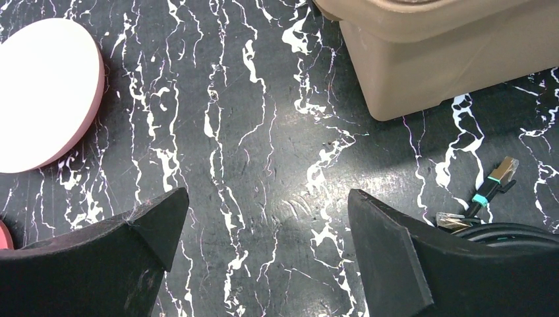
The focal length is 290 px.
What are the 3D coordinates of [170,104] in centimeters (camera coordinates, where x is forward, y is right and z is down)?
(32.0, -12.3, -6.4)

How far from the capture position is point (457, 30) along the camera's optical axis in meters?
0.134

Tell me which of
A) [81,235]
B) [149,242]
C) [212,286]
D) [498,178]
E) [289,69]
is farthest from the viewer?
[289,69]

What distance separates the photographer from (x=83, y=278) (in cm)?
7.0

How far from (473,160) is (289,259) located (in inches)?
6.91

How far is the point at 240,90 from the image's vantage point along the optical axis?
0.989 ft

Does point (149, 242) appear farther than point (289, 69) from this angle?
No

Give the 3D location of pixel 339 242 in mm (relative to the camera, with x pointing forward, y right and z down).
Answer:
(245, 51, 69)

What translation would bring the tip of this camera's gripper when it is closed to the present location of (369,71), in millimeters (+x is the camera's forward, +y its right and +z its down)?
(39, 67, -77)

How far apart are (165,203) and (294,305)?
0.171 meters

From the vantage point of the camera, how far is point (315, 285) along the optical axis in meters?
0.242

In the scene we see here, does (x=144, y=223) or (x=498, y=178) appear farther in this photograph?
(x=498, y=178)

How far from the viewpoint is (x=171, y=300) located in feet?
0.886

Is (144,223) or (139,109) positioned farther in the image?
(139,109)

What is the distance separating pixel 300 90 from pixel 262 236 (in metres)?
0.145

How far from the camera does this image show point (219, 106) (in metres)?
0.304

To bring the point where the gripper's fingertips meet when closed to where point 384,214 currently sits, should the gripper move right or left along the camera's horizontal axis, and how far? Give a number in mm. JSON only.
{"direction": "right", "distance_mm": 45}

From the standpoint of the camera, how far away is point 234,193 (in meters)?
0.278

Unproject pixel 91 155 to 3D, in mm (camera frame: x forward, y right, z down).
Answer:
(332, -221, -7)

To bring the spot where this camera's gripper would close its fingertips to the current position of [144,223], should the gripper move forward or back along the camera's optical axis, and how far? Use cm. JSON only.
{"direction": "back", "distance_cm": 4.8}

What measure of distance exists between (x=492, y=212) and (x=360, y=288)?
0.392 ft

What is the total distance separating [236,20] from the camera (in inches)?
12.72

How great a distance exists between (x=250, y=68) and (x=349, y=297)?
9.41 inches

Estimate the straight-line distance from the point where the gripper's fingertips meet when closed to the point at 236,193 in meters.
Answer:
0.134

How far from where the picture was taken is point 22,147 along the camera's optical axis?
1.134 ft

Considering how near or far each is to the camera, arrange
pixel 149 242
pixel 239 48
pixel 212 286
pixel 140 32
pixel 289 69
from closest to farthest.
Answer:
pixel 149 242 < pixel 212 286 < pixel 289 69 < pixel 239 48 < pixel 140 32

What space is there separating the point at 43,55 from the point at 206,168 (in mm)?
291
